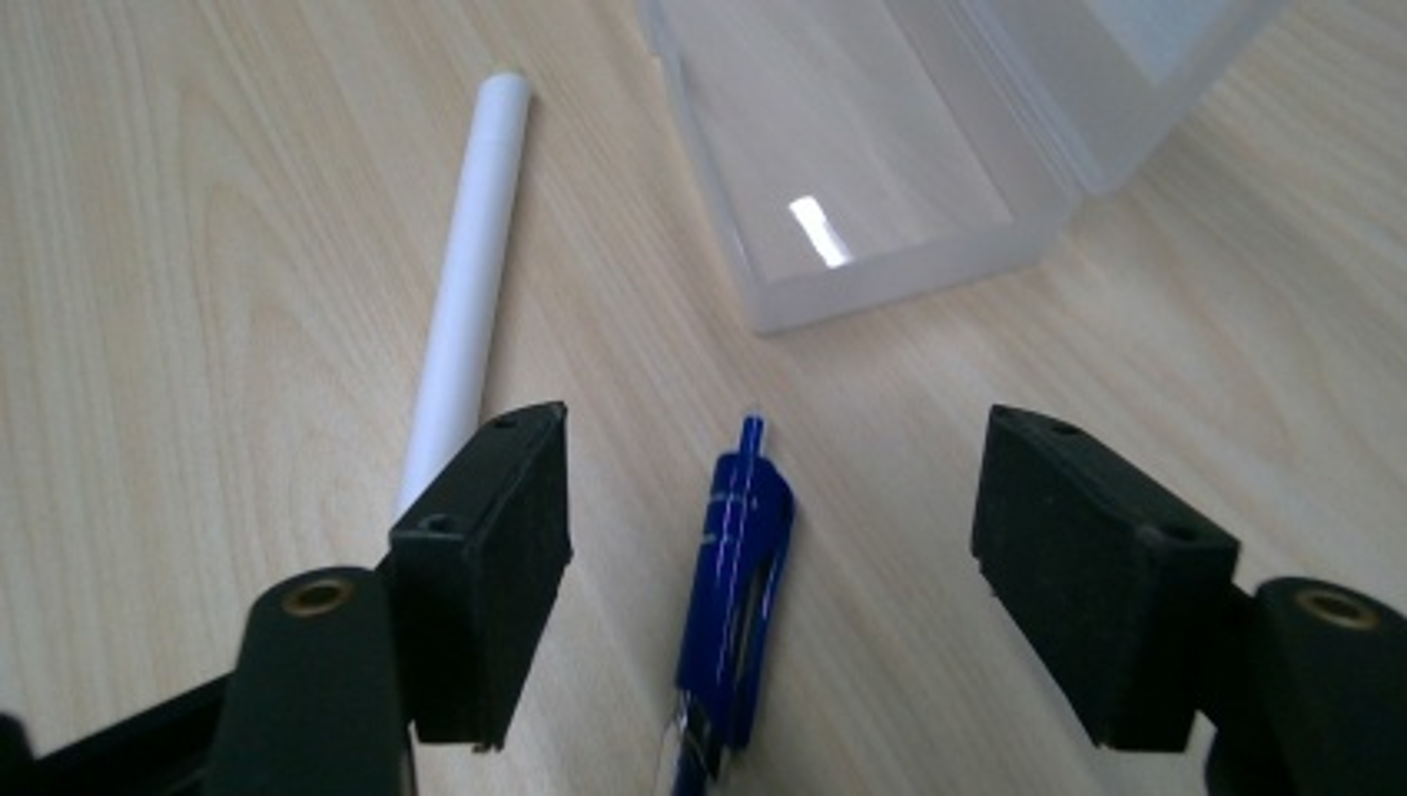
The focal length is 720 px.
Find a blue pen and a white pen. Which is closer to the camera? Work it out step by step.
Blue pen: pixel (748, 495), depth ≈ 13.2 cm
White pen: pixel (462, 326), depth ≈ 15.2 cm
Comparison: 13.2 < 15.2
Closer to the camera: blue pen
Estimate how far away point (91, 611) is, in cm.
13.9
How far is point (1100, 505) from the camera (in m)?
0.073
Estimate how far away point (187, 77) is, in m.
0.202
